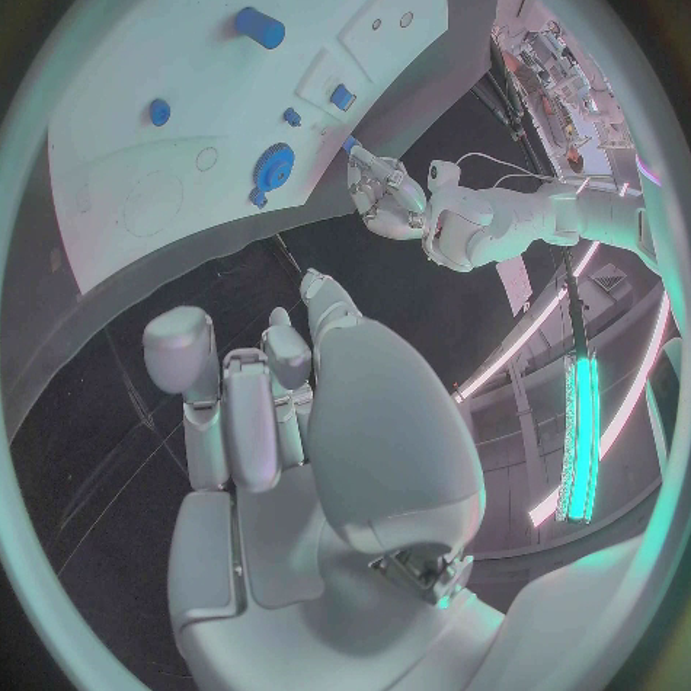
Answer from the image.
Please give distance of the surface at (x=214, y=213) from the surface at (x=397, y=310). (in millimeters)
945
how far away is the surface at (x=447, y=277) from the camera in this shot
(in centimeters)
95.6
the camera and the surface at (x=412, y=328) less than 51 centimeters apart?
No
